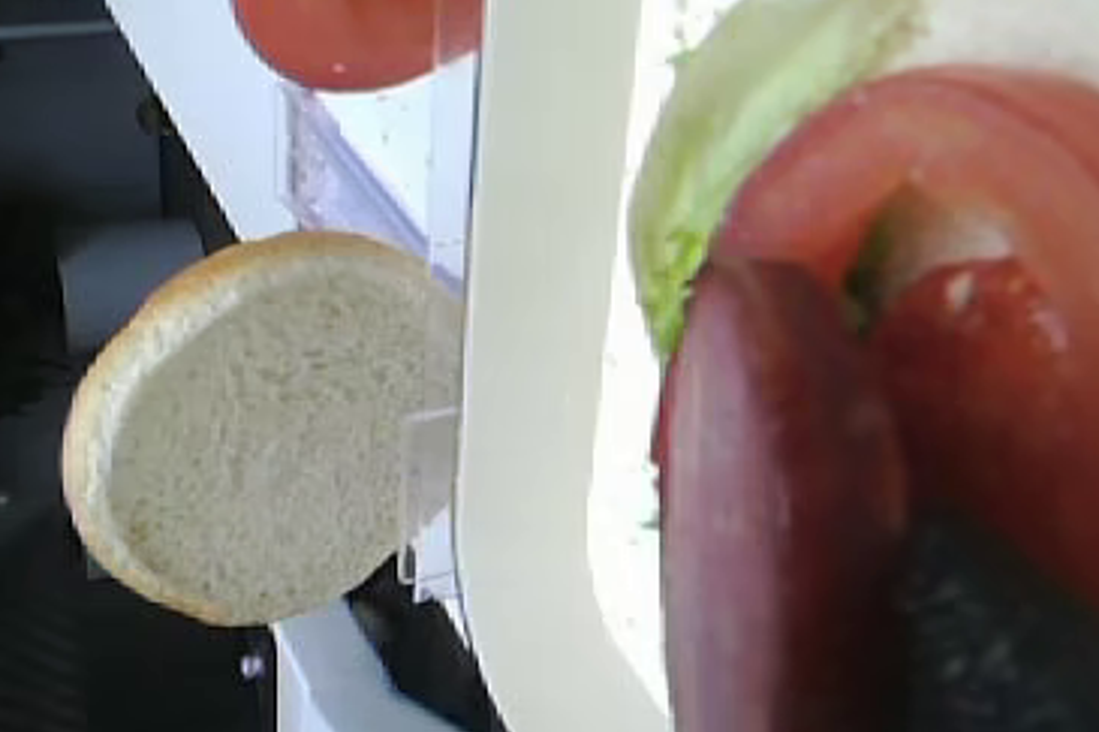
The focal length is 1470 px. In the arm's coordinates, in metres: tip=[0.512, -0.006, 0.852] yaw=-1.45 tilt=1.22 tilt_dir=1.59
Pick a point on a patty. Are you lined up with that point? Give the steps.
Patty: pixel (772, 585)
Spot straight below the gripper: (723, 569)
Gap right in the picture ~ 0.009 m
Gap up in the picture ~ 0.004 m
Picture right, in the arm's axes = (cos(yaw), sin(yaw)) = (cos(-1.45), sin(-1.45)) = (0.121, -0.993)
Picture up, in the arm's axes = (-sin(yaw), cos(yaw)) = (0.993, 0.121)
Move = gap right * picture right + gap up * picture up = 0.009 * (0.121, -0.993) + 0.004 * (0.993, 0.121) = (0.005, -0.008) m
New position = tip + move = (0.512, -0.006) + (0.005, -0.008) = (0.517, -0.014) m
Distance to move = sqrt(0.005**2 + (-0.008)**2) = 0.009 m
Lined up (within 0.02 m)? 0.009 < 0.02, so yes
